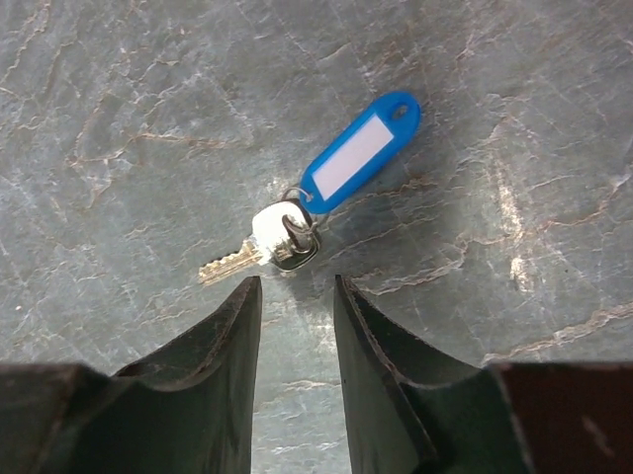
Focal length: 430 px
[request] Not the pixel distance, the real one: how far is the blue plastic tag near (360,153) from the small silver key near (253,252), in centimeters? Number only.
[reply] 5.7
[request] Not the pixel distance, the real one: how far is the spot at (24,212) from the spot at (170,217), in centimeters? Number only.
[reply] 7.6
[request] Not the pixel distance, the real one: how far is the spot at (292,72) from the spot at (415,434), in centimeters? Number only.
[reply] 12.3
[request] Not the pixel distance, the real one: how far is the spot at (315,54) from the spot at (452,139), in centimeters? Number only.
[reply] 5.3
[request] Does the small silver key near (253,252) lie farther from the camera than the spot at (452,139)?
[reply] Yes.
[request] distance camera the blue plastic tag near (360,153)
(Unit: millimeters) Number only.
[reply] 134
